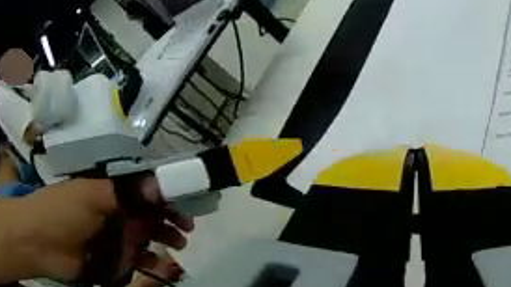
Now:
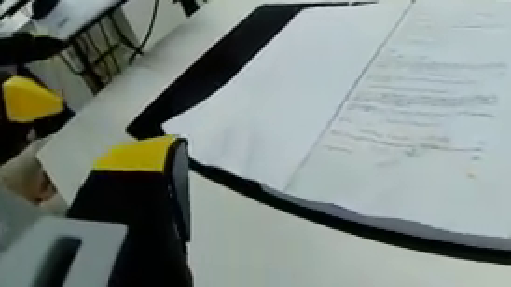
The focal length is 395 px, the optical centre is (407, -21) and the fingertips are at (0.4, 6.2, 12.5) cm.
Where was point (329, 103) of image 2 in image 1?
[483, 78]
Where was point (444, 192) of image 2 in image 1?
out of view
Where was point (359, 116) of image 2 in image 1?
out of view
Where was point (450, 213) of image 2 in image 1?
out of view
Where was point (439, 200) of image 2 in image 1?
out of view
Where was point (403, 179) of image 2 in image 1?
out of view
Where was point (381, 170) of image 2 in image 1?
out of view
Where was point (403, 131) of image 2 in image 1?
out of view
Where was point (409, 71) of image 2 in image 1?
out of view
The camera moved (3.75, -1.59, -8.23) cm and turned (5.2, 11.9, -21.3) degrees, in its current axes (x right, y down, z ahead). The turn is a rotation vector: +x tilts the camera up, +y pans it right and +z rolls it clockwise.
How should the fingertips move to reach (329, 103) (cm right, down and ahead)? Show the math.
Same point in image 1: (483, 78)
Lens distortion: too large to triangulate
Depth by eye ≈ 35.3 cm
Right of the camera ≈ -7.3 cm
Down from the camera ≈ 11.7 cm
Offset = (right, down, depth) − fingertips = (-7.3, 11.7, 35.3) − (0.4, 6.2, 12.5) = (-7.7, 5.5, 22.8) cm
Between the fingers? no
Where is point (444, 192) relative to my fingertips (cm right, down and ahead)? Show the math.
Same point in image 1: out of view, so can't triangulate
Depth by eye ≈ 23.4 cm
Right of the camera ≈ 2.5 cm
Down from the camera ≈ 14.2 cm
Offset = (right, down, depth) − fingertips = (2.5, 14.2, 23.4) − (0.4, 6.2, 12.5) = (2.1, 8.0, 10.9) cm
Between the fingers? no
